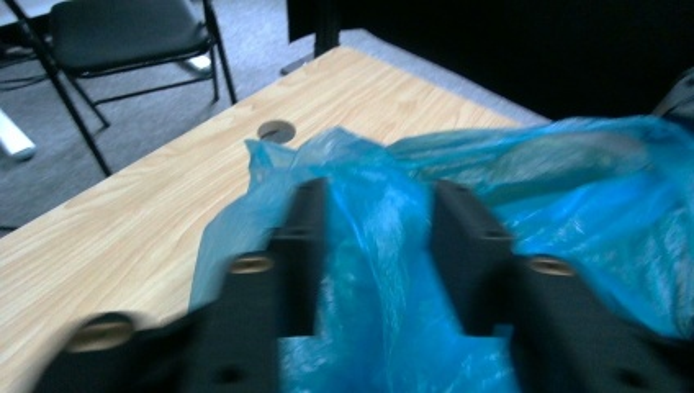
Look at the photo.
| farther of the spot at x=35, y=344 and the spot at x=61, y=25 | the spot at x=61, y=25 |
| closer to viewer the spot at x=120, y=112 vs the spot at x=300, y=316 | the spot at x=300, y=316 |
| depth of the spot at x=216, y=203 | 38.8cm |
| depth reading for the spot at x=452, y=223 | 8.5cm |
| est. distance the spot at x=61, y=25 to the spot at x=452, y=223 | 123.2cm |
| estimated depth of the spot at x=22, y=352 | 28.1cm |
